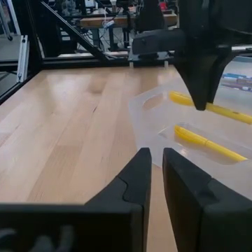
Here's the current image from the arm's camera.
Question: am I lined up on the marker at <217, 110> to within 5 cm
True or false?
Answer: False

Question: What's the remaining forward stroke to the marker at <217, 110>? (Unit: centimeters)
Answer: 18.8 cm

